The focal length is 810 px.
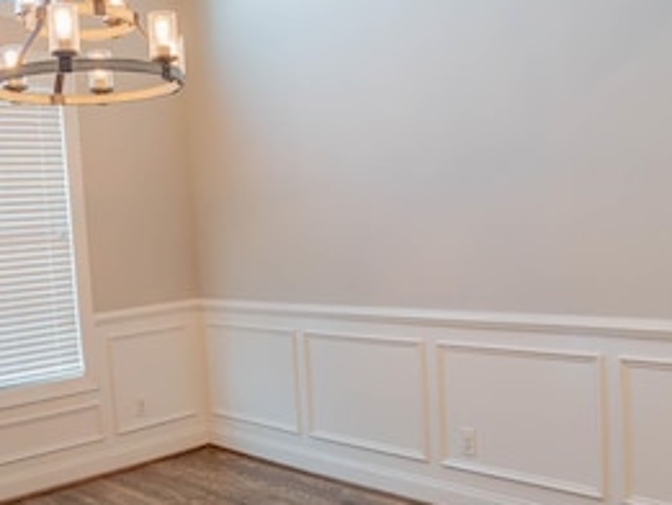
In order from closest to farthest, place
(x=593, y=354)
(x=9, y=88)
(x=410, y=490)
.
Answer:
1. (x=9, y=88)
2. (x=593, y=354)
3. (x=410, y=490)

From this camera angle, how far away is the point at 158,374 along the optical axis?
5.01 metres

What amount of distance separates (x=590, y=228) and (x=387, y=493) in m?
1.75

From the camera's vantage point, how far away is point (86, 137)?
4671 millimetres

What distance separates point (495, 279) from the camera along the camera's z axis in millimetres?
3660

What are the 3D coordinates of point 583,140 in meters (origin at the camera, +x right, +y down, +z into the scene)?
(0.99, -0.45, 3.34)

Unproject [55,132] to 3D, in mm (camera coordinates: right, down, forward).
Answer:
(-1621, -689, 4568)

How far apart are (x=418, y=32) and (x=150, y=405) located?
2.77 metres

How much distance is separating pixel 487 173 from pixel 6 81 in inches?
80.6

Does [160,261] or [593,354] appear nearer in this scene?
[593,354]

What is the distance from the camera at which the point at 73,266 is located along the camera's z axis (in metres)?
4.64

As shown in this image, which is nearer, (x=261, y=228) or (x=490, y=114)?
(x=490, y=114)

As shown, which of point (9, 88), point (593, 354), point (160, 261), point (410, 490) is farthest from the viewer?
point (160, 261)

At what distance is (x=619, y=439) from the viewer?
3335 mm

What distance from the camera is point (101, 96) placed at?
2.96 meters

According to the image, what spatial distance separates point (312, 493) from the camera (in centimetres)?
424

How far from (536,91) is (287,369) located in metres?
2.14

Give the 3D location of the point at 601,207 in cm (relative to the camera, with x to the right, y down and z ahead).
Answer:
(106, -18, 331)

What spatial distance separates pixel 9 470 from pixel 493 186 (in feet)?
9.83

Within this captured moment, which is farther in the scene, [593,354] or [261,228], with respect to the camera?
[261,228]

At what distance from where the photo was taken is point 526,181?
3.51 meters

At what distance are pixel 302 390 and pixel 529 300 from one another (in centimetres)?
155

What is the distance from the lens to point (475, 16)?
3.61 m
